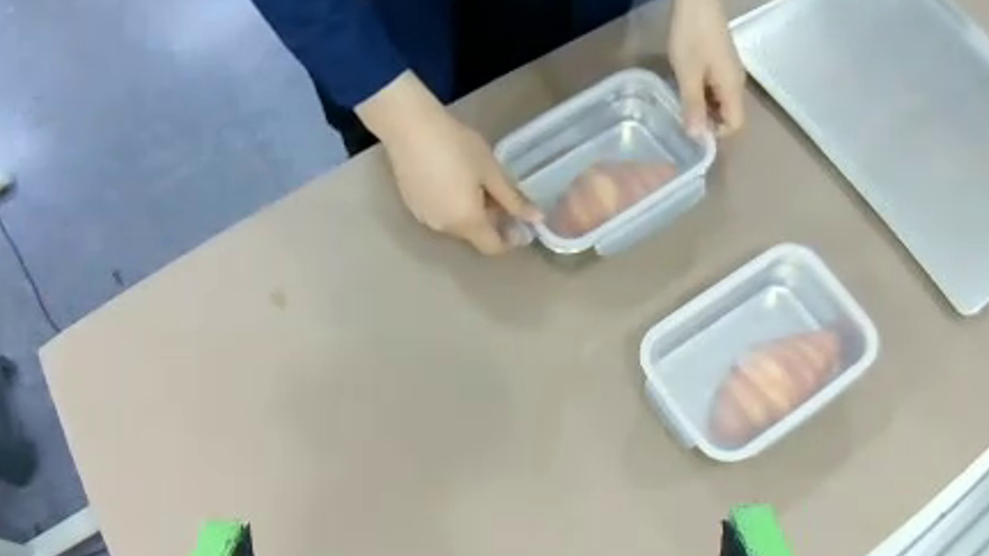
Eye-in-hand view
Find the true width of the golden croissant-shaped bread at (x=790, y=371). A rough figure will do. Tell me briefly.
About 61 mm, judging by the image.

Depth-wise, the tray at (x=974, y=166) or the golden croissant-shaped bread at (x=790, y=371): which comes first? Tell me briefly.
The golden croissant-shaped bread is the nearer one.

